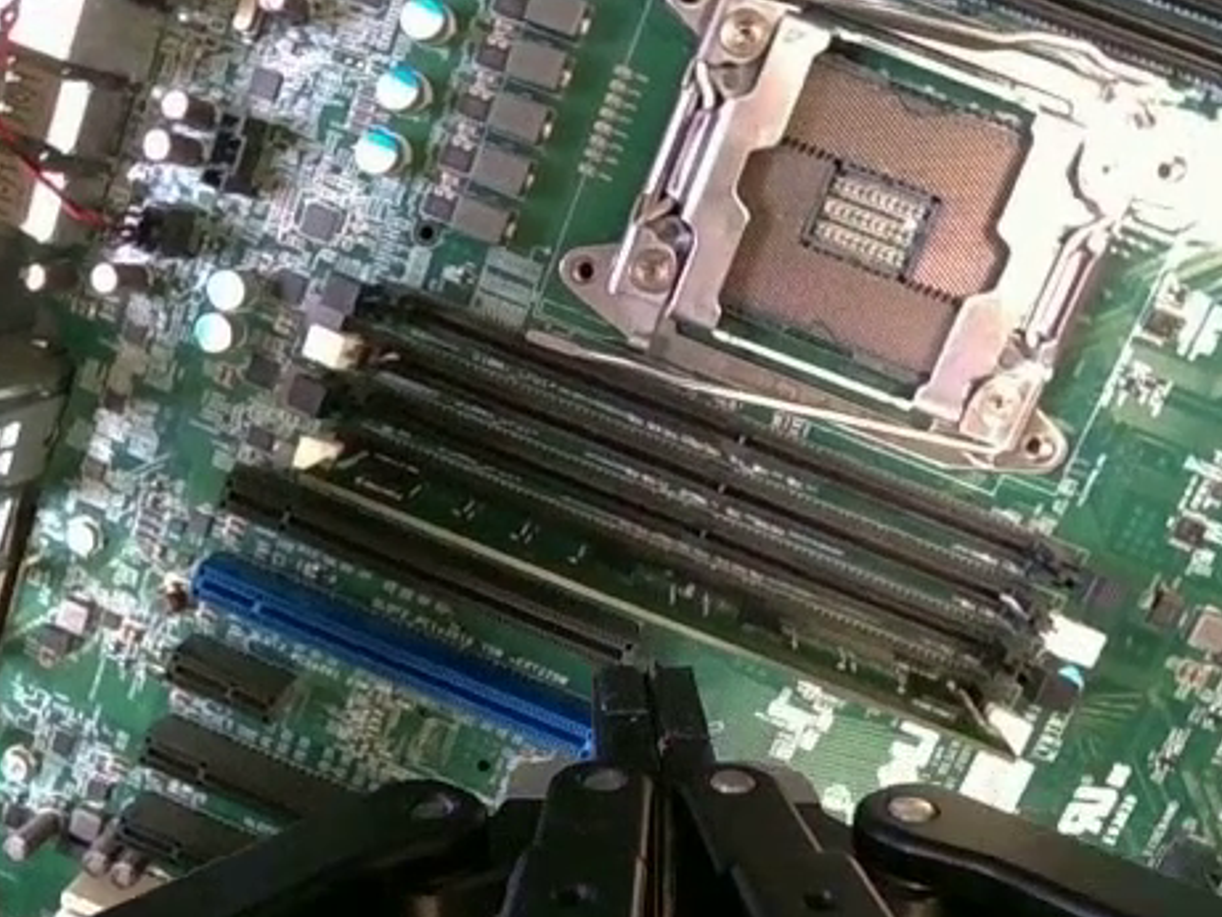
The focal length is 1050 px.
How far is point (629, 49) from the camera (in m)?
0.197
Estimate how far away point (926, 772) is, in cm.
21.2
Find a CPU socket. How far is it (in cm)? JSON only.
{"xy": [884, 197], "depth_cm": 19.5}
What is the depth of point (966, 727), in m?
0.182
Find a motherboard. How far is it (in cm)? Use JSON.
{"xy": [738, 229], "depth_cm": 19.1}
